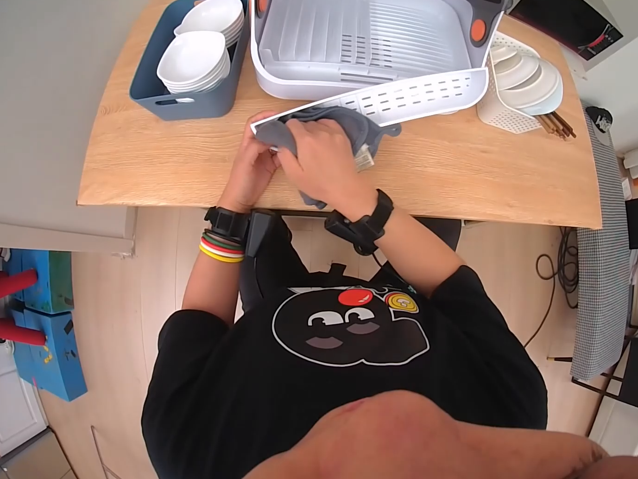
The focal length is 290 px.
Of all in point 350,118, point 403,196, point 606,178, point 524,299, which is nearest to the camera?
point 350,118

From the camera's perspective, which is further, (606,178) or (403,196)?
(606,178)

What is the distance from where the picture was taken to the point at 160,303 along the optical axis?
122.4cm

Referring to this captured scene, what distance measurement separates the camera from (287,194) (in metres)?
0.430

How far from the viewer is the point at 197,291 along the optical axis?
1.249 ft

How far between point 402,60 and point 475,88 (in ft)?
0.463

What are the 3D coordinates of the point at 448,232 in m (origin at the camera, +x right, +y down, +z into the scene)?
(0.314, -0.016, 0.641)

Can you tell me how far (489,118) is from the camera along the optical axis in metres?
0.424

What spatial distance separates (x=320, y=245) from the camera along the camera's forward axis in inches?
47.91

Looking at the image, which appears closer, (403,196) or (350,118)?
(350,118)

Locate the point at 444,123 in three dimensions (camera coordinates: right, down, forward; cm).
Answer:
(22.0, -20.6, 44.0)

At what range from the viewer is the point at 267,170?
0.407 m

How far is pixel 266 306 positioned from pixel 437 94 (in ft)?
1.268

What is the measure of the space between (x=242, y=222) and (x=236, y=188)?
52 mm

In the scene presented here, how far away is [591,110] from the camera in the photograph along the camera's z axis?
0.896 meters

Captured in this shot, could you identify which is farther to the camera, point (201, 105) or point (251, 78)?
point (251, 78)

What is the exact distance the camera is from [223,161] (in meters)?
0.420

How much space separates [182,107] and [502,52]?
571 mm

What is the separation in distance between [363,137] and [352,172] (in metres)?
0.051

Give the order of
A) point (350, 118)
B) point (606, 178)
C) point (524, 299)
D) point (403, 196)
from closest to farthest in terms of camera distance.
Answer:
point (350, 118)
point (403, 196)
point (606, 178)
point (524, 299)

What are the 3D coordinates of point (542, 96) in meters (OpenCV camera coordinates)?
(0.378, -0.245, 0.325)

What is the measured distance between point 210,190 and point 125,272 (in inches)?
45.95

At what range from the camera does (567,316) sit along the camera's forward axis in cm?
127.8
